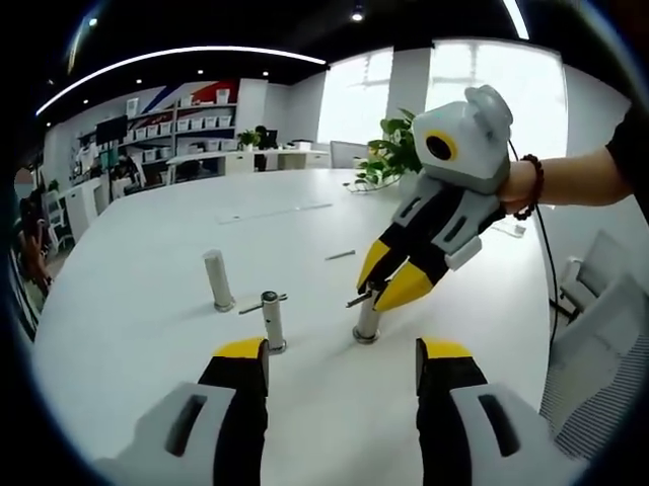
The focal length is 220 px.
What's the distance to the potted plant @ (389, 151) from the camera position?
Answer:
75.8 cm
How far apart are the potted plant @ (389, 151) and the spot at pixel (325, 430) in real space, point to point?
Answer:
84.6 cm
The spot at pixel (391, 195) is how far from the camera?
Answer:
77.1 cm
